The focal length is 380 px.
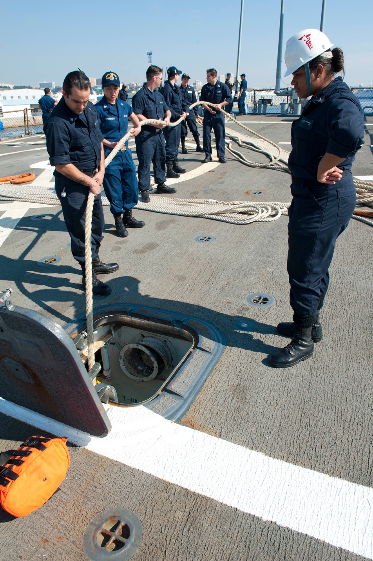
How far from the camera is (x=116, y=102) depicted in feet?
14.6

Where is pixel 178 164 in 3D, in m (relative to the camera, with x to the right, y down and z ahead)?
(-0.18, -2.48, 8.03)

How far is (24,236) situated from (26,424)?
3250 millimetres

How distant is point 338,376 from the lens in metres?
2.32

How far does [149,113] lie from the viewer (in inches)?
219

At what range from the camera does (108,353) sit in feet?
10.9

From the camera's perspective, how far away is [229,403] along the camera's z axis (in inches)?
85.6

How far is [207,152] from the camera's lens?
838 centimetres

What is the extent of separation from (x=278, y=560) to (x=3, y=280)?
3.30 metres

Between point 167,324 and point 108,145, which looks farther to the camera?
point 108,145

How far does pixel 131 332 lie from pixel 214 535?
180cm

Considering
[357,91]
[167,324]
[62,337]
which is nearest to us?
[62,337]

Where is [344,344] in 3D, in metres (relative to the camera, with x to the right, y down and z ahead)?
(1.09, 0.44, 2.59)

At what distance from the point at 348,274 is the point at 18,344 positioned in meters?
2.94

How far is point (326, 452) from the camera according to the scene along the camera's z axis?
73.0 inches

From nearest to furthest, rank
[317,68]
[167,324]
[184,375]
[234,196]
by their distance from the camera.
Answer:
[317,68], [184,375], [167,324], [234,196]

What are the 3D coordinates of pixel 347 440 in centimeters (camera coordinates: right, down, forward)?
(81, 81, 191)

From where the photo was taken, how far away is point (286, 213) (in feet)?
16.7

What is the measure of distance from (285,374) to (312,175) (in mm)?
1217

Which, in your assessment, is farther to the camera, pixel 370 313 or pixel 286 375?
pixel 370 313

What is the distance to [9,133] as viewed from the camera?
15.0m

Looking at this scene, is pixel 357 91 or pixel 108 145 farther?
pixel 357 91

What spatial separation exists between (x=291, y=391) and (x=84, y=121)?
8.57 feet
